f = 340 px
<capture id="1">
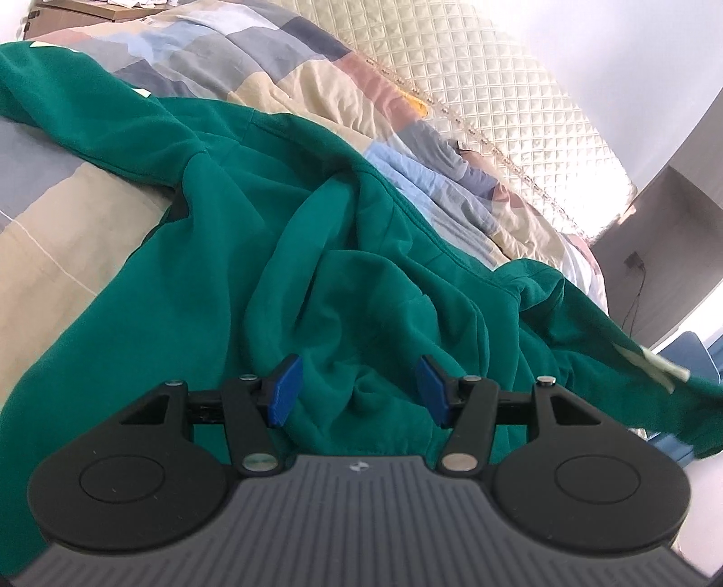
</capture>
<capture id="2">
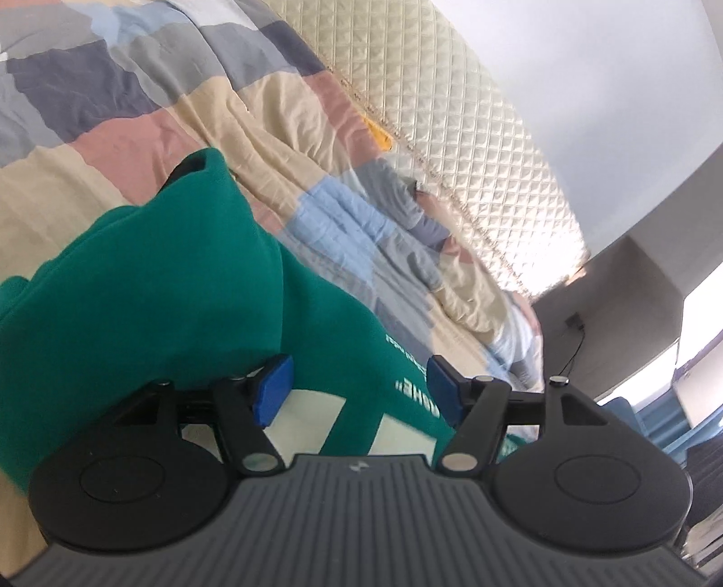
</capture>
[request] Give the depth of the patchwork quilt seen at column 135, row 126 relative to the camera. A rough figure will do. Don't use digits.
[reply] Thirty centimetres
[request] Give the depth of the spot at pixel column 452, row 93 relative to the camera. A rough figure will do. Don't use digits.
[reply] Ninety centimetres
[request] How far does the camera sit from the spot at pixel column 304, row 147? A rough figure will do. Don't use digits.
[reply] Sixty centimetres
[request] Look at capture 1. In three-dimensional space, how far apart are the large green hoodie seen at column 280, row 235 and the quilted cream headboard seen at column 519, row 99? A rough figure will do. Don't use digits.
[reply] One hundred two centimetres
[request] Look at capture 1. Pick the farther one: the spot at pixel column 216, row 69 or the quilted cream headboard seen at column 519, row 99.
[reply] The quilted cream headboard seen at column 519, row 99
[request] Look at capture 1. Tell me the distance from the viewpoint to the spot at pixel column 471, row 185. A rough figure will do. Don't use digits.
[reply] Seventy-one centimetres
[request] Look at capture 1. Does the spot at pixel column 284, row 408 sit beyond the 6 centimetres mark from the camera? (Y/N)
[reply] Y
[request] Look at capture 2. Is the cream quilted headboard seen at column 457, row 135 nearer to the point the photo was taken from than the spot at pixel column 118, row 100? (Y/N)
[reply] N
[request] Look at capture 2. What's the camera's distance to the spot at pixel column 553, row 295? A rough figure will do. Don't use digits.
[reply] One hundred fifty-one centimetres
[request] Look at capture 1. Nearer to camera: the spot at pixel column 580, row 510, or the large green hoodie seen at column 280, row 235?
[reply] The spot at pixel column 580, row 510
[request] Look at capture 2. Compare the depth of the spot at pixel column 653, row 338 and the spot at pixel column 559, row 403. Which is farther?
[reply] The spot at pixel column 653, row 338
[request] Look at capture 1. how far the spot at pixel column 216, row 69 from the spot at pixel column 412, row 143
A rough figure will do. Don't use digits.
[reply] Forty-one centimetres
